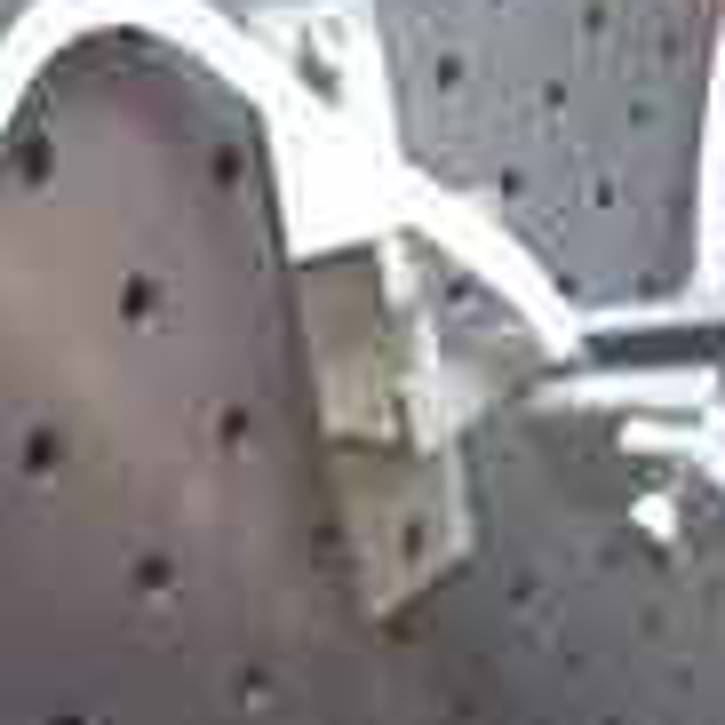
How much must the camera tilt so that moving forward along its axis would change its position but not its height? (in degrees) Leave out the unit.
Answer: 54
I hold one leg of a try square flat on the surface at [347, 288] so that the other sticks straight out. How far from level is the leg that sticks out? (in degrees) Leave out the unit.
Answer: 86
